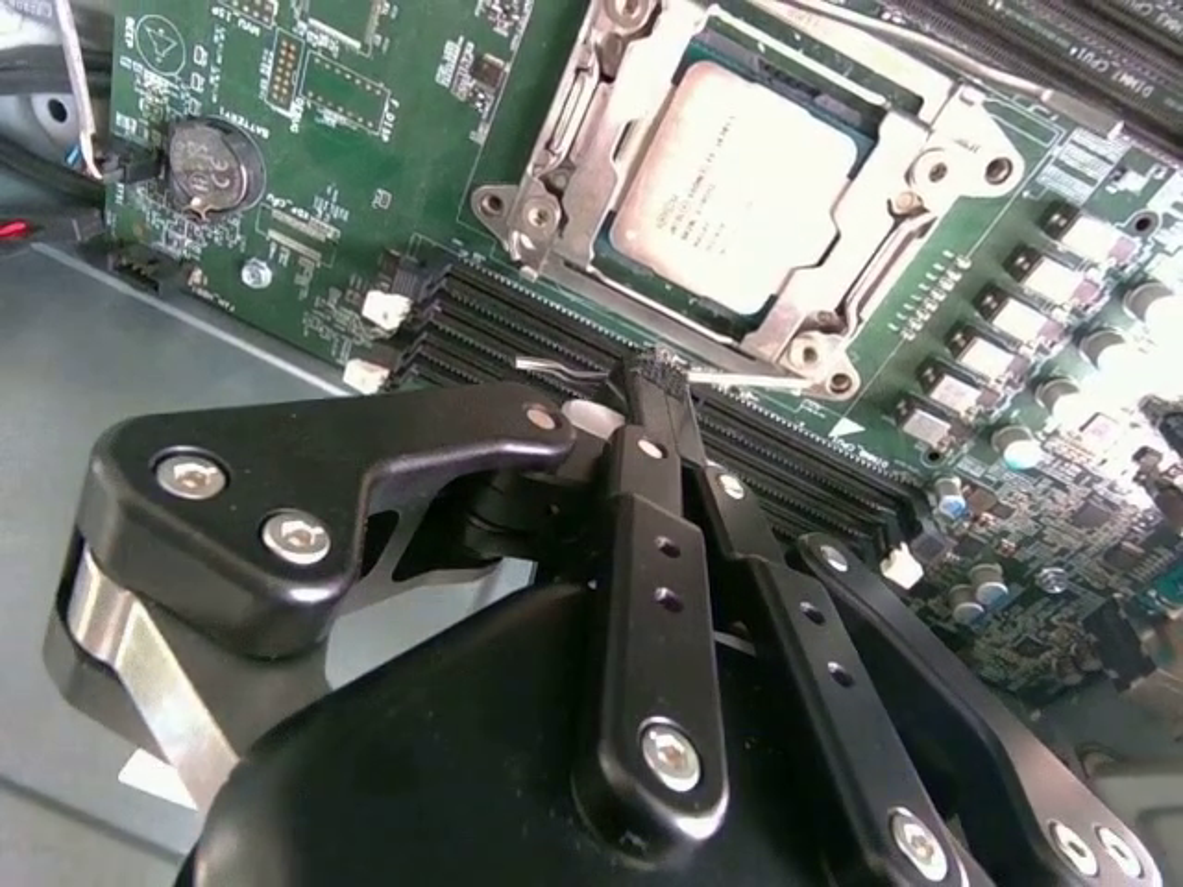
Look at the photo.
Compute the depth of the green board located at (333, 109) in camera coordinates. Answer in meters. 0.17 meters
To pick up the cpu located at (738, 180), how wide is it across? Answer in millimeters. 44 millimeters
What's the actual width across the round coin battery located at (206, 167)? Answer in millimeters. 25 millimeters
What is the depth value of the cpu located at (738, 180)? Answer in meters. 0.15 meters
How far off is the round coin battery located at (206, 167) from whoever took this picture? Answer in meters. 0.18 meters
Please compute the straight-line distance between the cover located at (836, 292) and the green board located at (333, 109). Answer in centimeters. 12 centimeters
